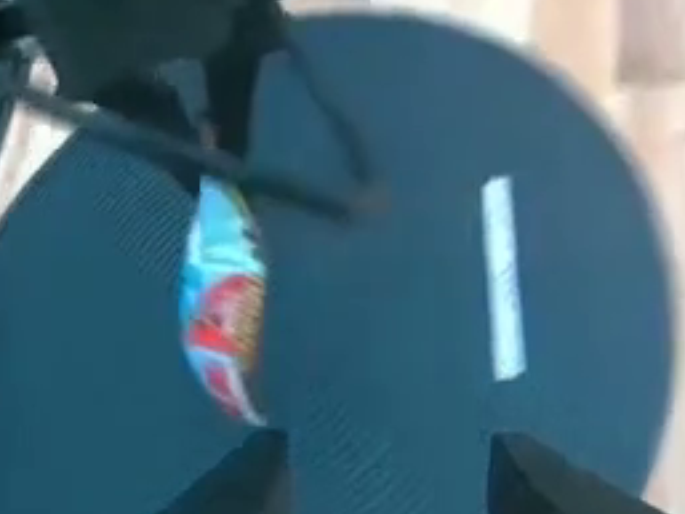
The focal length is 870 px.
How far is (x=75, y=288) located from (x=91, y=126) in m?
0.186

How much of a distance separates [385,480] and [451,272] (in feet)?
0.325

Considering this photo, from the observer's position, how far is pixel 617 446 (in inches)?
13.25

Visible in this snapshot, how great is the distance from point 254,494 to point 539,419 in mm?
286

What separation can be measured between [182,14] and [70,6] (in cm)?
3.0

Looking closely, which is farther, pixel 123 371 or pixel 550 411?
pixel 123 371

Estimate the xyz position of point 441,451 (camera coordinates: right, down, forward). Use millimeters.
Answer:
(41, 81, 358)

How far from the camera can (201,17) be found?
24.3 centimetres

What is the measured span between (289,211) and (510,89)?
0.408 ft

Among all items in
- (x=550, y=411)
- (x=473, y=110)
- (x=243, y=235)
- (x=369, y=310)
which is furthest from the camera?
(x=473, y=110)

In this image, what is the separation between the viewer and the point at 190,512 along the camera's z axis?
7.9 centimetres

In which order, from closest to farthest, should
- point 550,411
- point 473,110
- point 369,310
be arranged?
1. point 550,411
2. point 369,310
3. point 473,110

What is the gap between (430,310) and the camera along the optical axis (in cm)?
38.9

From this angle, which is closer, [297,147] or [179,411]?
[179,411]

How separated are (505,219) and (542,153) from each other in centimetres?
3.8

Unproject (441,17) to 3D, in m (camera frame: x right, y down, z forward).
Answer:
(0.052, -0.126, 0.470)

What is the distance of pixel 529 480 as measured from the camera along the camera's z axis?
8.9 cm

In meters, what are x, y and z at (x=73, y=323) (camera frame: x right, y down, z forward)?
(-0.142, 0.036, 0.450)

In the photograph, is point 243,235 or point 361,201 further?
point 361,201

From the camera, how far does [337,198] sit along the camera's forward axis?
43.5cm

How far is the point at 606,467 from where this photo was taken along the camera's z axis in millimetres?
334

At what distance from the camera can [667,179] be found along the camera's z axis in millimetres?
387

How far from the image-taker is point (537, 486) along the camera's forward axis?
0.285ft
